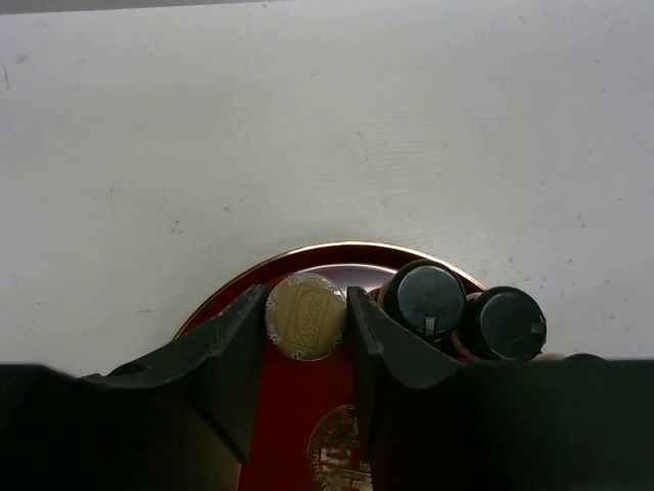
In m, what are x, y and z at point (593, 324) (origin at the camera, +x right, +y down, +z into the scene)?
(0.222, 0.060, 0.320)

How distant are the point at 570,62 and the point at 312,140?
26.5 centimetres

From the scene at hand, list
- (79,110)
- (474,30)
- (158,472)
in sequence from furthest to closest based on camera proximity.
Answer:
(474,30), (79,110), (158,472)

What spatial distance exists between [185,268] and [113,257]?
55 millimetres

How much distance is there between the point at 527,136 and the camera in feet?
1.17

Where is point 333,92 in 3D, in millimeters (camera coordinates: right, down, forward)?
(12, -139, 350)

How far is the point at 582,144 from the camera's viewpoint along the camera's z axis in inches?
14.10

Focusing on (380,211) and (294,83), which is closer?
(380,211)

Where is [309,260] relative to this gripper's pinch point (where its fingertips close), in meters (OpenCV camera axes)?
(-0.003, -0.010, 0.148)

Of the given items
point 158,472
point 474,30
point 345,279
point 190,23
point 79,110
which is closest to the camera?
point 158,472

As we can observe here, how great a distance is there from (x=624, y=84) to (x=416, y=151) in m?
0.22

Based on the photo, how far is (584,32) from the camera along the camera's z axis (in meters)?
0.39

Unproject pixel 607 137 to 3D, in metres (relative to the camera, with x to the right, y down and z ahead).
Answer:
(0.265, -0.104, 0.362)

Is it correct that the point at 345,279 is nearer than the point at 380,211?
Yes

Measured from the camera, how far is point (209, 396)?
7.6 centimetres

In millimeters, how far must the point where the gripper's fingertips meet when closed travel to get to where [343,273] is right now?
158

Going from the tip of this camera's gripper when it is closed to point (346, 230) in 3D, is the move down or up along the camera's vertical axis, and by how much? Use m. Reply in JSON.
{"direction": "up", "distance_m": 0.033}

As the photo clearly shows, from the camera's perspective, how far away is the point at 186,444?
6.4 cm

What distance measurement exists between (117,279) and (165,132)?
0.413 feet

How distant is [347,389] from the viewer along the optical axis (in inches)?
11.45

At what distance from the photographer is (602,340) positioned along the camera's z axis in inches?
12.51

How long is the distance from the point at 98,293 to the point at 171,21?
24.6cm

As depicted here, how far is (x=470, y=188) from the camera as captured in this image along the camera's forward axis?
1.111ft

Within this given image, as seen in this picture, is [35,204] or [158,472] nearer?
[158,472]

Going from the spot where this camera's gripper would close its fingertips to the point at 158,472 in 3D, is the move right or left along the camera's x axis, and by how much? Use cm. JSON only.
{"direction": "left", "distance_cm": 2.0}

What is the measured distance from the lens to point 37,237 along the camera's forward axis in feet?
0.99

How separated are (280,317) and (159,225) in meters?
0.20
